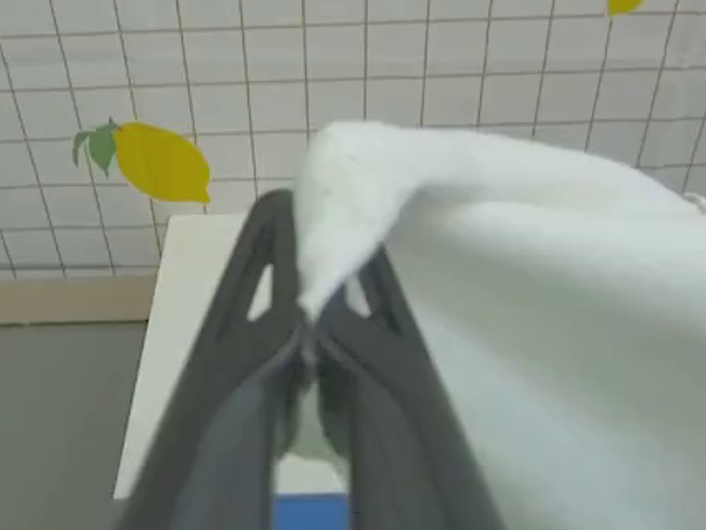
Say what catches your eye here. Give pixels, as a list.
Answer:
- small white table [190, 322]

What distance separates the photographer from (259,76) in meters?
0.66

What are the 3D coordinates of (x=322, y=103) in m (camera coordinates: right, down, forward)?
(-0.027, -0.138, 0.681)

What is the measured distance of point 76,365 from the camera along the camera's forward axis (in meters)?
0.81

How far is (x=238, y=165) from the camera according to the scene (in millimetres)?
720

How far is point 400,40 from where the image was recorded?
648 millimetres

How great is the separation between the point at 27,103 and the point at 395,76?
31.4 cm

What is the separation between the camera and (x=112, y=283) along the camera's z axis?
0.81m

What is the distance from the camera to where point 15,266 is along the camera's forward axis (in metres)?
0.78

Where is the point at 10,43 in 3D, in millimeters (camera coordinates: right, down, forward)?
(-278, -178, 618)

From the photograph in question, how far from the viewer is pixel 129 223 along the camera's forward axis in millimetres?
754

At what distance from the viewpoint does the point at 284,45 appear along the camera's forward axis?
0.64 meters
